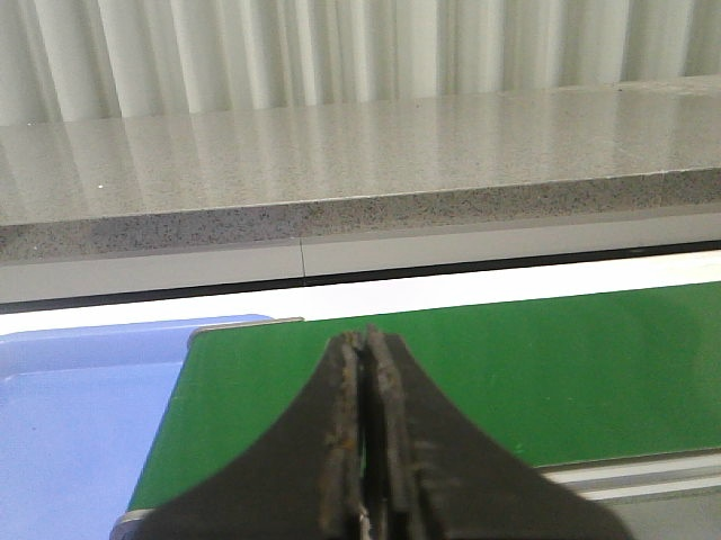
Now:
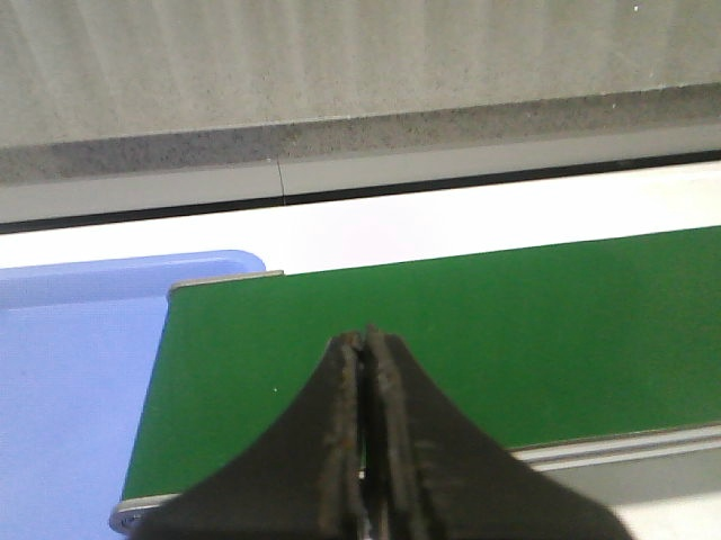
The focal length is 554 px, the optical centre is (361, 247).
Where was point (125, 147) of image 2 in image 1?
[159, 224]
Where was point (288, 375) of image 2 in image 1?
hidden
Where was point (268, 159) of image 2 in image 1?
[292, 237]
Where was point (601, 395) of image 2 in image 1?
[633, 424]
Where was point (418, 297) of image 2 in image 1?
[437, 340]
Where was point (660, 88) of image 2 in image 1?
[662, 173]
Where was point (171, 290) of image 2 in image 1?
[192, 336]
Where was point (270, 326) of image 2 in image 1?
[288, 365]
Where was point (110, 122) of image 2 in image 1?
[148, 203]
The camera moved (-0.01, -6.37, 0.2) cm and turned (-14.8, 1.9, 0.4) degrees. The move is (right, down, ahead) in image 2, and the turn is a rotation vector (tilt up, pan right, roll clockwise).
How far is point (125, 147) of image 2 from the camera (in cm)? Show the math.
In image 1: (159, 224)
Lens distortion: small
Corrected for the turn = (159, 224) rotated by (14.8, -1.9, -0.4) degrees = (127, 76)
Disparity in y = 76 - 147 = -71 px
Pixels from centre = 76 - 247 = -171 px
Depth = (focal length × move down - pixels from centre × move ahead) / disparity = (554 × (-6.37) - (-171) × 0.2) / (-71) = (-3528.98 - (-34.2)) / (-71) = -3494.78 / (-71) = 49.2 cm
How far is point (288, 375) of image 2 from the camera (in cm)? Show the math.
In image 1: hidden, so can't triangulate
Depth by eye ≈ 30.7 cm
